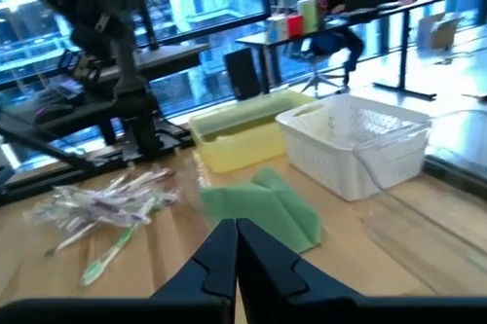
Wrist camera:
Let's figure out how wide the white perforated plastic basket is.
Answer:
19.7 centimeters
Which of the white perforated plastic basket and the green cloth @ (263, 200) is the camera farther from?
Answer:
the white perforated plastic basket
